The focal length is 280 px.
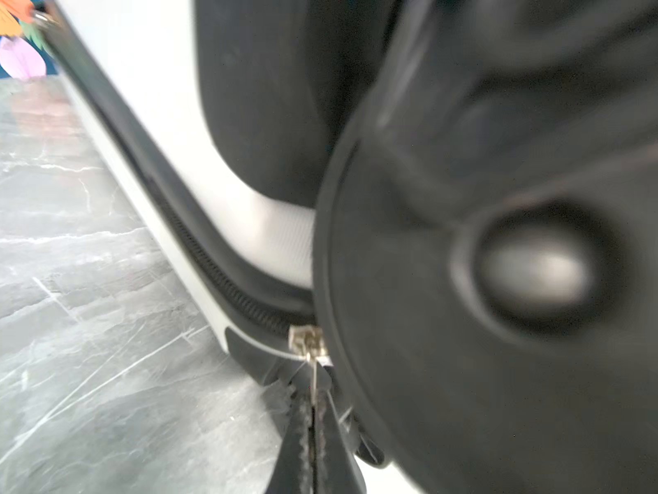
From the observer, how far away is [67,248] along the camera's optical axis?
208 millimetres

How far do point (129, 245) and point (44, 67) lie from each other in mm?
325

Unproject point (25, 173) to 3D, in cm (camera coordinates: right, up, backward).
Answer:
(-27.8, 6.3, -23.9)

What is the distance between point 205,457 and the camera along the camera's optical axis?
6.16 inches

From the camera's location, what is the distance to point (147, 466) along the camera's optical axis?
0.147 meters

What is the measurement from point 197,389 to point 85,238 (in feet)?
0.503

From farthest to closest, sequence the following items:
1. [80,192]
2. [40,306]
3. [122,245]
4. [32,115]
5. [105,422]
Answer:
[32,115], [80,192], [122,245], [40,306], [105,422]

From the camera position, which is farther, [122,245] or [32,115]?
[32,115]

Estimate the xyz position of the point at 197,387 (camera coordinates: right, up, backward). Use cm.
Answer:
(-8.7, -8.7, -17.6)

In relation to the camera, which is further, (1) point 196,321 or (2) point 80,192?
(2) point 80,192

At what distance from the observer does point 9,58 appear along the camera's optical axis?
321mm

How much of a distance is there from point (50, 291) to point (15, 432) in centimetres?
8.5

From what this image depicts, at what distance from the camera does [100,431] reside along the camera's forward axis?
0.492 ft

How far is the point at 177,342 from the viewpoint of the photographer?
189 mm

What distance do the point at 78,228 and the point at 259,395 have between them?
19.9cm

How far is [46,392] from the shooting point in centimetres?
15.3

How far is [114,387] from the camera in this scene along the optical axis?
16.4cm
